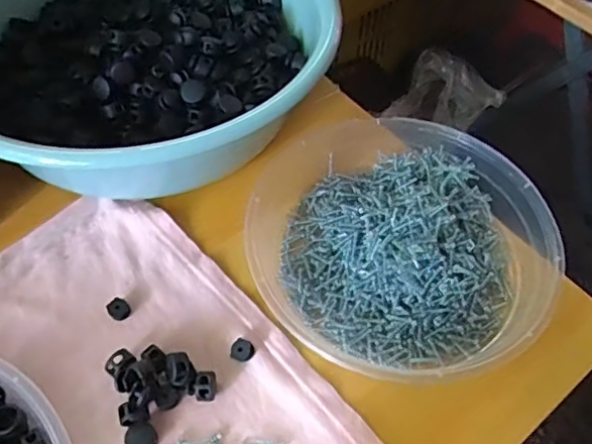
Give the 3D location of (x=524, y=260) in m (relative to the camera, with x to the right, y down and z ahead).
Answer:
(0.161, 0.027, 0.396)

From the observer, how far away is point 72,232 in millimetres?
409

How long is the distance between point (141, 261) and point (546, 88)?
0.828 meters

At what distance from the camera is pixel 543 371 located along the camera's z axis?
39.6cm

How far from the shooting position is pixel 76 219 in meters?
0.415

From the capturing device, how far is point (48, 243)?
40.4 centimetres

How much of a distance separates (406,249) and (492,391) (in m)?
0.138

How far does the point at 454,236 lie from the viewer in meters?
0.386

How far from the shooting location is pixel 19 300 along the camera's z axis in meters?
0.379

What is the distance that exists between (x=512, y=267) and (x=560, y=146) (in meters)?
0.703

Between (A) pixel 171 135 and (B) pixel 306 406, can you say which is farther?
(A) pixel 171 135

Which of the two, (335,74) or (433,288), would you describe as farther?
(335,74)

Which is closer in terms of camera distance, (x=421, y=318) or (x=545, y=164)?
(x=421, y=318)

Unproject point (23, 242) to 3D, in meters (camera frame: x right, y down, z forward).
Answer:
(-0.192, 0.015, 0.406)

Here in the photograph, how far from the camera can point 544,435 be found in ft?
2.808

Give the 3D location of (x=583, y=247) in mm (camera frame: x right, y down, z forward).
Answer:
(529, 47, 1035)

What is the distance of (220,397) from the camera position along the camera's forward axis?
1.134ft

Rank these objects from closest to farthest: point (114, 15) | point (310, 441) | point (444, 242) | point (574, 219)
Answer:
point (310, 441)
point (444, 242)
point (114, 15)
point (574, 219)

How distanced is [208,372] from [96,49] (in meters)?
0.258

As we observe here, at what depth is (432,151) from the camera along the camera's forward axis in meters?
0.435

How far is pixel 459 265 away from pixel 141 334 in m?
0.211

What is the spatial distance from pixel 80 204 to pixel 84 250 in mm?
41

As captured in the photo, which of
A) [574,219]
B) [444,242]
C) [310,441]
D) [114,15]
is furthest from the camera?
[574,219]
